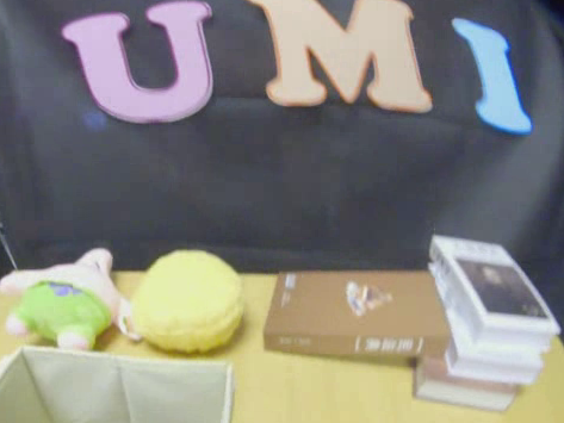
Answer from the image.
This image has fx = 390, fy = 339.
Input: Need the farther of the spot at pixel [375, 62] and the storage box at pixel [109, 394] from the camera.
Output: the spot at pixel [375, 62]
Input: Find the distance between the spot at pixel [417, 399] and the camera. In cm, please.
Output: 44.3 cm
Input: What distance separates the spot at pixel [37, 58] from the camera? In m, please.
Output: 0.707 m
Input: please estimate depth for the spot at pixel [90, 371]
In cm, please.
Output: 27.1 cm
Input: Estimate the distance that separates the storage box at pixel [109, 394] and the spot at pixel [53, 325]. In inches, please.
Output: 8.9 in
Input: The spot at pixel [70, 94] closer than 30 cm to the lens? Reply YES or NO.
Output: NO
